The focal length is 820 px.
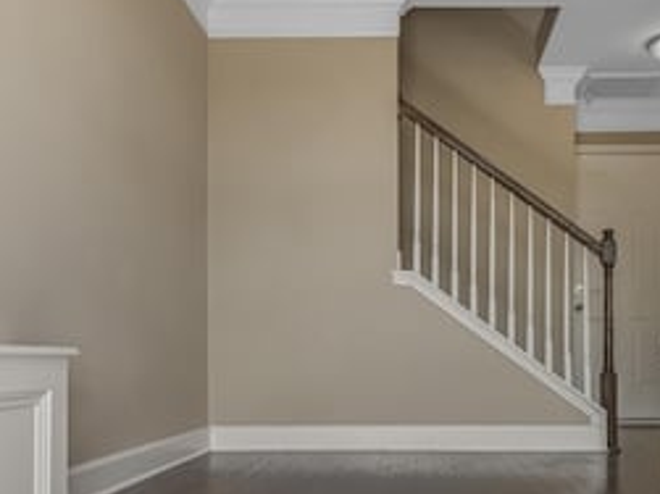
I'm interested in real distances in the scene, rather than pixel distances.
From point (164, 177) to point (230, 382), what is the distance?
118cm

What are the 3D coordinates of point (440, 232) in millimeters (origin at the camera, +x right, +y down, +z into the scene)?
(656, -74, 4833)

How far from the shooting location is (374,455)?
157 inches

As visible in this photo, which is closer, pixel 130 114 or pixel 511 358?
pixel 130 114

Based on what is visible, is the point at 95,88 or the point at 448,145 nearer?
the point at 95,88

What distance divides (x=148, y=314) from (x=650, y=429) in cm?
354

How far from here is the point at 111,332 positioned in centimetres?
303

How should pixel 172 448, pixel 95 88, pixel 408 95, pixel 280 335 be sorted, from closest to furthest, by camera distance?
1. pixel 95 88
2. pixel 172 448
3. pixel 280 335
4. pixel 408 95

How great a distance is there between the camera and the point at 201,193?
14.4 ft

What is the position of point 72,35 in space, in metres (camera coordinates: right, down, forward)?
(-0.79, -0.64, 2.81)

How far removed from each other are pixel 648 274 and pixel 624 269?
7.2 inches

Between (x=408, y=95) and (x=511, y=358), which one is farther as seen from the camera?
(x=408, y=95)

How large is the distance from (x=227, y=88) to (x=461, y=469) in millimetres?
2357

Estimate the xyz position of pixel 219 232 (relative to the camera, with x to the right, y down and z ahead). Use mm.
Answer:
(-566, -58, 4488)

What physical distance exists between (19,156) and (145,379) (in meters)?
1.27

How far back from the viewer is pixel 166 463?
354 cm

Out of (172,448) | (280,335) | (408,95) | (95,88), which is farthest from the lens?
(408,95)

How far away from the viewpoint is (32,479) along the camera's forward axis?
193cm

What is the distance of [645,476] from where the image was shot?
3.15 m

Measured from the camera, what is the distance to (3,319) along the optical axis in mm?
2245

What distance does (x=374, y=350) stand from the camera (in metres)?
4.33

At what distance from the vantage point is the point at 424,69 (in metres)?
5.58

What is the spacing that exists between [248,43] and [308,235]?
1.04 metres
